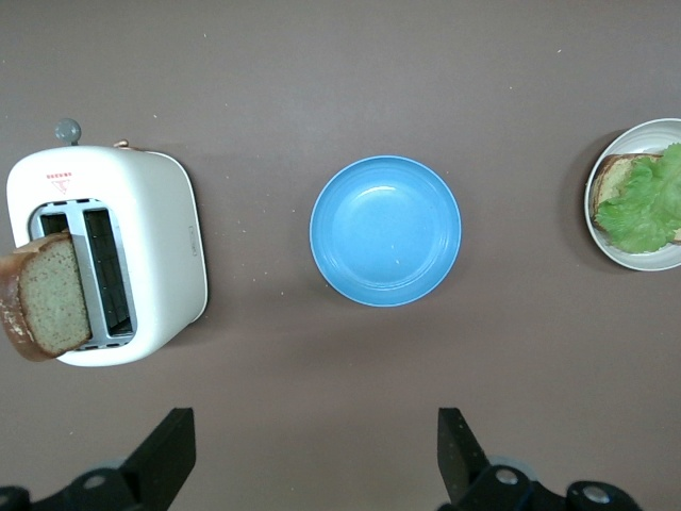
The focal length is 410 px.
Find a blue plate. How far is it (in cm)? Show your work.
Position in the image: (386, 218)
Endpoints: (385, 155), (385, 306)
Span in the image = 306 - 155 = 151 px
True span ≈ 19.8 cm
Depth = focal length × true span / span in the image = 410 × 19.8 / 151 = 53.8 cm
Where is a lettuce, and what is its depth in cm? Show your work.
Position in the image: (642, 218)
Endpoints: (638, 160), (638, 252)
Span in the image = 252 - 160 = 92 px
True span ≈ 12.2 cm
Depth = focal length × true span / span in the image = 410 × 12.2 / 92 = 54.4 cm
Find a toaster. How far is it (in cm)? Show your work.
Position in the image: (123, 201)
Endpoints: (91, 146), (128, 362)
Span in the image = √((128 - 91)² + (362 - 146)²) = 219 px
True span ≈ 21.7 cm
Depth = focal length × true span / span in the image = 410 × 21.7 / 219 = 40.6 cm
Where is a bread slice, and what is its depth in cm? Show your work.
Position in the image: (44, 313)
Endpoints: (29, 243), (52, 356)
Span in the image = √((52 - 29)² + (356 - 243)²) = 115 px
True span ≈ 10.3 cm
Depth = focal length × true span / span in the image = 410 × 10.3 / 115 = 36.7 cm
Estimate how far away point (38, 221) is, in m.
0.40
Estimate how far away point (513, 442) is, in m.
0.62
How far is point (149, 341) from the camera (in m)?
0.42
